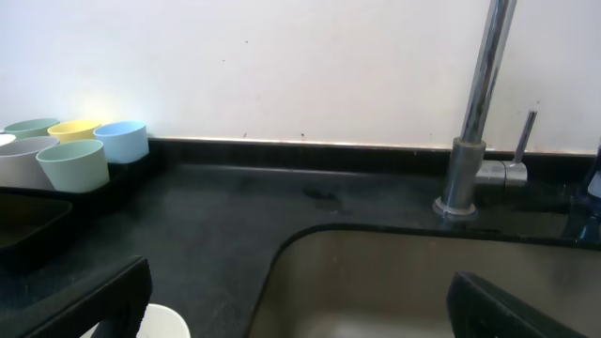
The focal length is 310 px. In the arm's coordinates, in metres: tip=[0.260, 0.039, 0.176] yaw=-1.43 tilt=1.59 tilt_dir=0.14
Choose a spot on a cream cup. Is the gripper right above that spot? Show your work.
Cream cup: pixel (161, 323)
Going straight down, the gripper lands: below the image
Gap right in the image ≈ -0.083 m
Gap up in the image ≈ 0.040 m
Image right, in the arm's axes = (cos(yaw), sin(yaw)) = (cos(-1.43), sin(-1.43)) = (0.140, -0.990)
Image up, in the arm's axes = (-sin(yaw), cos(yaw)) = (0.990, 0.140)
Move = gap right × image right + gap up × image up = -0.083 × (0.140, -0.990) + 0.040 × (0.990, 0.140) = (0.028, 0.088) m
Target = tip + move = (0.260, 0.039) + (0.028, 0.088) = (0.288, 0.127) m
Distance to move = √(0.028² + 0.088²) = 0.092 m
Lined up (within 0.02 m)? 0.092 ≥ 0.02, so no
